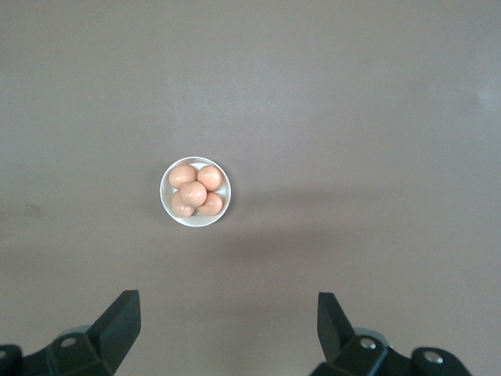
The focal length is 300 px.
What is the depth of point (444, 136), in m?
0.542
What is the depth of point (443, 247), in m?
0.572
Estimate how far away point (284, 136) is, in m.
0.543
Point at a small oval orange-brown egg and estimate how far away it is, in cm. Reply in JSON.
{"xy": [211, 207], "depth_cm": 51.3}
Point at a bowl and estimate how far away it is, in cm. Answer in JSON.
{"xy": [197, 219], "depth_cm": 52.5}
